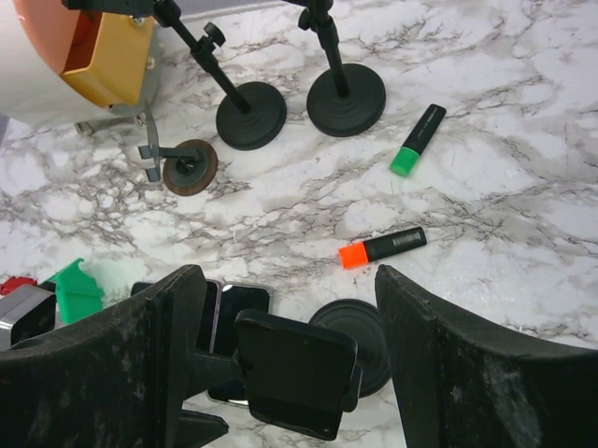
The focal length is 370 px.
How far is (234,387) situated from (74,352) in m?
0.43

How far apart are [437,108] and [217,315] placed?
39.6 centimetres

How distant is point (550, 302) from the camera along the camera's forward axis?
39.3 cm

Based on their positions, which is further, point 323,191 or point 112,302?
point 112,302

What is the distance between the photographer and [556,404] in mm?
48

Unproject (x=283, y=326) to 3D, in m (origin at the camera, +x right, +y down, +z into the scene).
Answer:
(-0.010, 0.056, 0.207)

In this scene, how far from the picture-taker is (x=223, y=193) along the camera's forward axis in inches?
21.35

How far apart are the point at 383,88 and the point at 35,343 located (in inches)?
19.90

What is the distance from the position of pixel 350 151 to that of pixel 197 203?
23.8cm

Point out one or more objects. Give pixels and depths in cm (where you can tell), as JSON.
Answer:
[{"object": "orange marker", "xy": [383, 247], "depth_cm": 44.2}, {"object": "green marker", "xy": [419, 140], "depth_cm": 46.6}, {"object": "flat dark phone", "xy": [238, 308]}]

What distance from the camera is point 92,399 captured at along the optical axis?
0.235 ft

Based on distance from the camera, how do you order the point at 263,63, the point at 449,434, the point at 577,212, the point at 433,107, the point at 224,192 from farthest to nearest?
the point at 263,63 → the point at 224,192 → the point at 433,107 → the point at 577,212 → the point at 449,434

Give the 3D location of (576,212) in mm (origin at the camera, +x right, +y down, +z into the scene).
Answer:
(310, -16, 409)

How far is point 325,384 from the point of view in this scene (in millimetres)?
225

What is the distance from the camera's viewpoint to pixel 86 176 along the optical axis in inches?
24.73

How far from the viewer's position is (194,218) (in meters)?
0.55

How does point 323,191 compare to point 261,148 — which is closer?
point 323,191

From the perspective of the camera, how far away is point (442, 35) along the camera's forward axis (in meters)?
0.51
